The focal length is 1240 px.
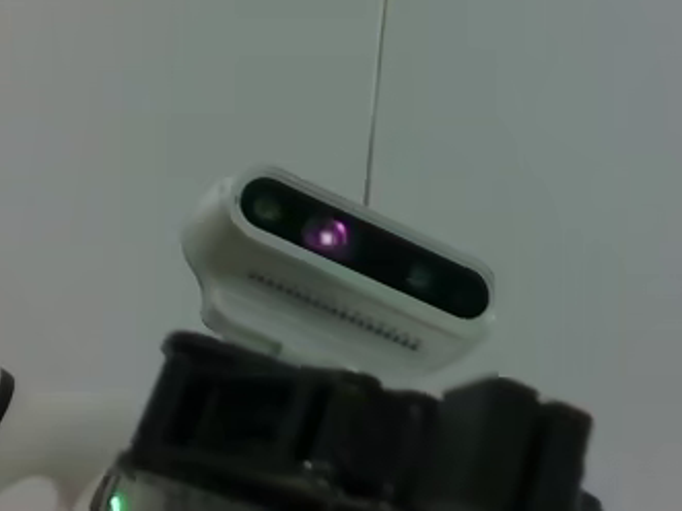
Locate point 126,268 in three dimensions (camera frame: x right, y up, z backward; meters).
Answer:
(-0.111, -0.007, -0.654)

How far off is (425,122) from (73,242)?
0.635ft

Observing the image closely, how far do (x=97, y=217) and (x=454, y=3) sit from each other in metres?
0.22

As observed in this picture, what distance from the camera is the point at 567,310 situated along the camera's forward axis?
2.135ft

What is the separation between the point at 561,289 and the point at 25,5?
0.32 m

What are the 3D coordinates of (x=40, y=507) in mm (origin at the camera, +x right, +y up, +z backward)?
(-156, -131, -660)

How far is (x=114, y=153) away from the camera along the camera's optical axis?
25.70 inches

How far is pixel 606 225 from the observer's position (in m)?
0.65

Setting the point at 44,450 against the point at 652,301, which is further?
the point at 652,301

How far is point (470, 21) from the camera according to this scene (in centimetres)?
64.5

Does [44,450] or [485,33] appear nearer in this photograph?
[44,450]

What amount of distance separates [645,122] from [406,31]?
133 mm

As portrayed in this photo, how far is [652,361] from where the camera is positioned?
651 millimetres

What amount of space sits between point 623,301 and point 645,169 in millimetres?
70

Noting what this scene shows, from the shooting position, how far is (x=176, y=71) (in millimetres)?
650

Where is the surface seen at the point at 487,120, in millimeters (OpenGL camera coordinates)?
(76, 71, -647)

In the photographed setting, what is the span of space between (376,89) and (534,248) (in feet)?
0.39

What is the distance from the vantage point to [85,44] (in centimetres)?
65.1

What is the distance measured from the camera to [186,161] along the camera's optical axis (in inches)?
25.67

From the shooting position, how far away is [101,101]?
652mm
